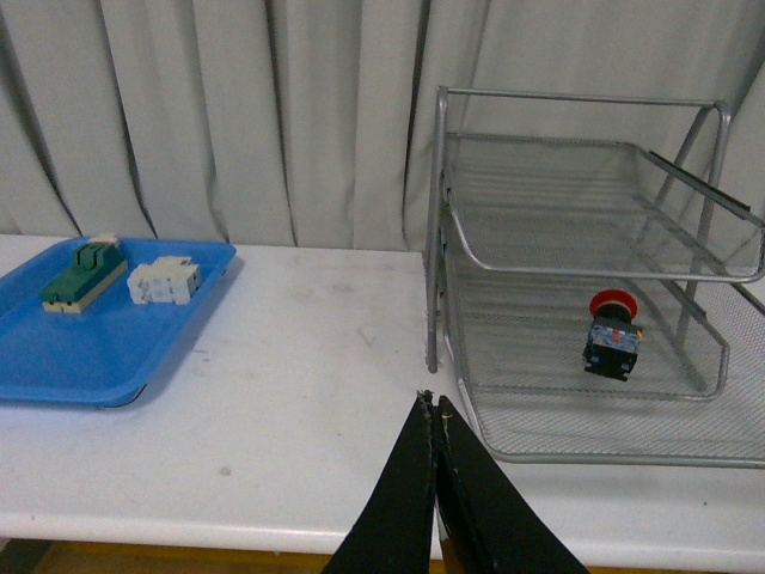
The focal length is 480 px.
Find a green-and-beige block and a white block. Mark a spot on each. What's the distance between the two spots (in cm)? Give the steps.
Green-and-beige block: at (81, 273), depth ≈ 60.0 cm
White block: at (164, 281), depth ≈ 58.2 cm
Difference across the image ≈ 11.5 cm
Depth difference = 60.0 - 58.2 = 1.8 cm
Distance = sqrt(difference across the image^2 + depth difference^2) = sqrt(11.5^2 + 1.8^2) = 11.6 cm
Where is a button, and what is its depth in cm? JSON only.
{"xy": [614, 336], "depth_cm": 38.7}
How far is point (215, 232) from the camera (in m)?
0.728
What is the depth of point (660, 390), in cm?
47.2
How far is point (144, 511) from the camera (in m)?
0.357
